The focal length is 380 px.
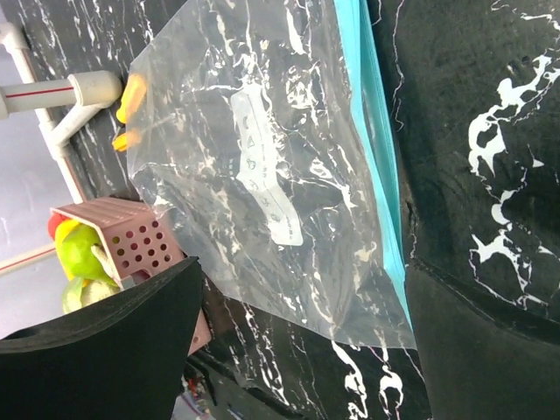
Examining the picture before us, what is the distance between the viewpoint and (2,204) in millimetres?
787

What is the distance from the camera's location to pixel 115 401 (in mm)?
79

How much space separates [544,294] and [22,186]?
91.3cm

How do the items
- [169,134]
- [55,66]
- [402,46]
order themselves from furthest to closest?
[55,66]
[169,134]
[402,46]

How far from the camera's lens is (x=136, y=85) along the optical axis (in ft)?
1.259

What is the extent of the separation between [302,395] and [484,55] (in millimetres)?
346

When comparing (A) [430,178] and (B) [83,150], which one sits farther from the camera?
(B) [83,150]

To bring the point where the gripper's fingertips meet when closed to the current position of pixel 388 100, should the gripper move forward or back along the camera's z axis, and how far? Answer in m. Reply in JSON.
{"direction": "forward", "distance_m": 0.040}

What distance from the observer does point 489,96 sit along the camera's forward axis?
0.496 ft

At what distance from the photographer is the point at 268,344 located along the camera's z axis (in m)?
0.396

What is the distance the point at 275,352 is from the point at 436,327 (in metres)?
0.313

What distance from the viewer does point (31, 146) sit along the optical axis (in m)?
0.813

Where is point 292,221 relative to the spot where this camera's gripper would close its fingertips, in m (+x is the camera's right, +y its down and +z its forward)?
(0.001, -0.012, 0.139)

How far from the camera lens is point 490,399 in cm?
7.2

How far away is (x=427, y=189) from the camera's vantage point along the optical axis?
0.189m

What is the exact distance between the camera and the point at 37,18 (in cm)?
60.6

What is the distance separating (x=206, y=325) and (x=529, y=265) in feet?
1.398

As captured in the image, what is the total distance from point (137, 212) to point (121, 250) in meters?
0.053

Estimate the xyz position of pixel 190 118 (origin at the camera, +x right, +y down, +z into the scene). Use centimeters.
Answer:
(-8.1, -8.3, 35.1)

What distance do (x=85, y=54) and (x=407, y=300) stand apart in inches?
20.58

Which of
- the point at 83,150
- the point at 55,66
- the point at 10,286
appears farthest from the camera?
the point at 10,286

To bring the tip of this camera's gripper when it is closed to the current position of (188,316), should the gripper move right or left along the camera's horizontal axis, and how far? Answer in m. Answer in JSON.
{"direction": "left", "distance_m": 0.039}

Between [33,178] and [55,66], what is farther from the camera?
[33,178]

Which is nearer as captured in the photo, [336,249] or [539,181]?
[539,181]

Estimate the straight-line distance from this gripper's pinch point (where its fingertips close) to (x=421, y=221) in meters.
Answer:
0.085

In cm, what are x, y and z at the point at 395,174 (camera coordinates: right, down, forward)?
(5.8, -1.8, 18.5)

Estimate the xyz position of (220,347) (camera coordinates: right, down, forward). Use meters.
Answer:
(-0.080, 0.185, 0.514)
